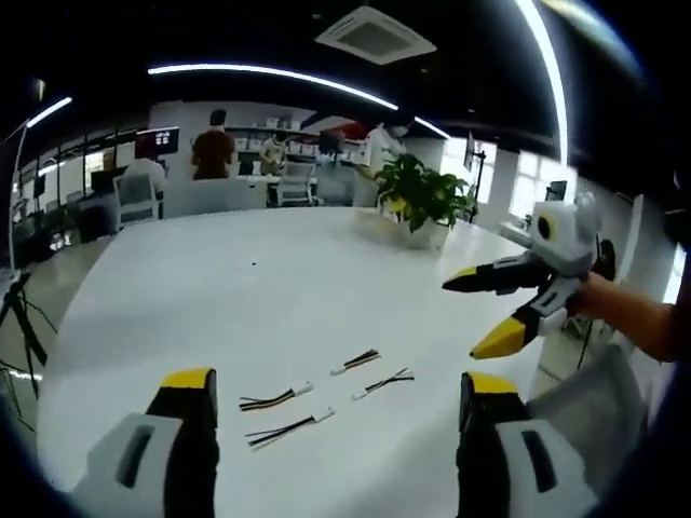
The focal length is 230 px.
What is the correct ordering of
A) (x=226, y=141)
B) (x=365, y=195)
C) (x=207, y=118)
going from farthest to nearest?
(x=207, y=118) → (x=226, y=141) → (x=365, y=195)

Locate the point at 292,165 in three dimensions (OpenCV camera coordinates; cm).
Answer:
(-79.8, -159.0, 322.9)

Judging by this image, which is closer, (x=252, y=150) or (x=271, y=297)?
(x=271, y=297)

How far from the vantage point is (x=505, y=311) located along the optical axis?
468 millimetres

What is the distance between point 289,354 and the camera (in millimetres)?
295

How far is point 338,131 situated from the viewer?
5.081 metres

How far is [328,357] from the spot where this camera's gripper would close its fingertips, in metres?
0.193

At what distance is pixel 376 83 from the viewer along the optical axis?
3.725 meters

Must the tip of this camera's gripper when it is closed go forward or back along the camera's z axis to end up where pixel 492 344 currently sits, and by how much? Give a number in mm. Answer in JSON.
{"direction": "forward", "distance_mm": 24}

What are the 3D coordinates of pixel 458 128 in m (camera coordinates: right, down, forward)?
(3.087, -3.729, 4.694)

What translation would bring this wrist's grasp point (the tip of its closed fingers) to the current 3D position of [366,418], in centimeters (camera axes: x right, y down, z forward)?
(2.9, 12.2, 9.5)

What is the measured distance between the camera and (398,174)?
2.427 feet

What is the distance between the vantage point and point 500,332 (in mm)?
150

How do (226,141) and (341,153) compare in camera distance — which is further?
(341,153)

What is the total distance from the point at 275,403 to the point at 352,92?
5.698 metres

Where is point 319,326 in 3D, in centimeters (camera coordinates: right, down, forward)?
(-4.0, 9.5, 36.0)

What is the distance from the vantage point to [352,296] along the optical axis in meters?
0.461

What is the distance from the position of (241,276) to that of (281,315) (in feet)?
0.538

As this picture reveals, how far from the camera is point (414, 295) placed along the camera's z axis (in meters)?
0.496

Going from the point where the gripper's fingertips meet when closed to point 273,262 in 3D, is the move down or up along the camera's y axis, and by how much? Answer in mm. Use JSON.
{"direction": "up", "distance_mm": 63}

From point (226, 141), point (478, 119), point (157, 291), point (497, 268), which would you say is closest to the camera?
point (497, 268)

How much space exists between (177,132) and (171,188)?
12.991 ft

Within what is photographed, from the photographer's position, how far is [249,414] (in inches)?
7.77

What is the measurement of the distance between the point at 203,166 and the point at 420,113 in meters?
5.185

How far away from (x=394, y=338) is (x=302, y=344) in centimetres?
14.9

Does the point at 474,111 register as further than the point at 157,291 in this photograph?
Yes

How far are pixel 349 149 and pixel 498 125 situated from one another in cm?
375.9
